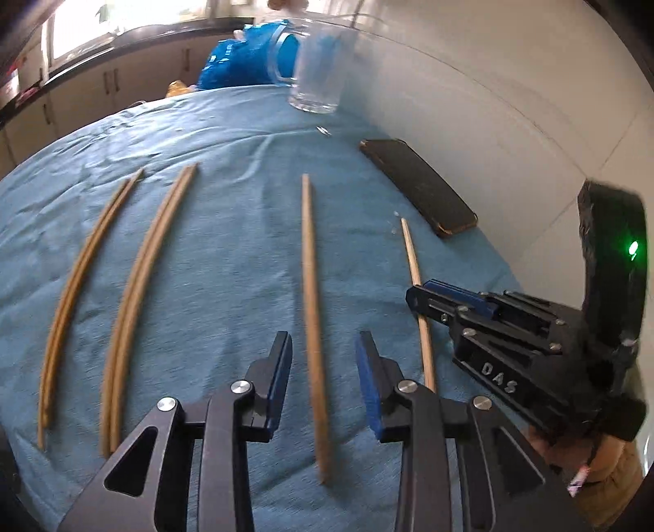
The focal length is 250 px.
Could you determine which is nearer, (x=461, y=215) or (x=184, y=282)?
(x=184, y=282)

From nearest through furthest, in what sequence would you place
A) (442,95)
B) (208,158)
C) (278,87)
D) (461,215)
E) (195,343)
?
(195,343), (208,158), (461,215), (442,95), (278,87)

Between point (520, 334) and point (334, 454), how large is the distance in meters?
0.12

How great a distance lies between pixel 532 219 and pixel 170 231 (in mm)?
443

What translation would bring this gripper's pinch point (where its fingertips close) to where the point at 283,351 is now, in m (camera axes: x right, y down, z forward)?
(-0.017, -0.002, -0.030)

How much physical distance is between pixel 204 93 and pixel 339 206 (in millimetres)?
327

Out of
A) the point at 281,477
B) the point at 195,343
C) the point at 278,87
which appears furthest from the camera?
the point at 278,87

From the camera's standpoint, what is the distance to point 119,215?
0.503 feet

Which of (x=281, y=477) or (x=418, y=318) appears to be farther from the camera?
(x=418, y=318)

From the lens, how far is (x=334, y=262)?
0.18 metres

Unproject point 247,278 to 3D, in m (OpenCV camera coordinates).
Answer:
(-0.050, 0.003, 0.157)

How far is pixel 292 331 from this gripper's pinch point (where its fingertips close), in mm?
24

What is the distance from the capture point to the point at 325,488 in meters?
0.10

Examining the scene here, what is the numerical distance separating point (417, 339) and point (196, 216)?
7.33 inches

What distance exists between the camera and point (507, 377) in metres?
0.08

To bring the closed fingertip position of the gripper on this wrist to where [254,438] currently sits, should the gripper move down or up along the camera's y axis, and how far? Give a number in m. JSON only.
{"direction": "down", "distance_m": 0.018}

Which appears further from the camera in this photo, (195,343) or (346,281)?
(346,281)

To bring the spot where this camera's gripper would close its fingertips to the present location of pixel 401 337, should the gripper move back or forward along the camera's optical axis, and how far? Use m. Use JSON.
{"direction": "forward", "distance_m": 0.031}

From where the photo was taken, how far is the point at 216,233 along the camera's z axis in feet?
0.55

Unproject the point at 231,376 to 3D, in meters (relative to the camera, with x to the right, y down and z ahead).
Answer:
(-0.051, 0.056, 0.123)

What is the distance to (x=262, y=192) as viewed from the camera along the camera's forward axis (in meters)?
0.20

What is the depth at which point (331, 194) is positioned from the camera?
0.722 feet

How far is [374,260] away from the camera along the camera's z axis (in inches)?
7.49

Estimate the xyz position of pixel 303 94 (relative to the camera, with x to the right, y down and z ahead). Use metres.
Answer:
(-0.032, -0.266, 0.304)

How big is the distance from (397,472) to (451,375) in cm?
7.8

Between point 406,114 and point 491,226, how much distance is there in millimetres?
262

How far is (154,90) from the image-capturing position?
756 millimetres
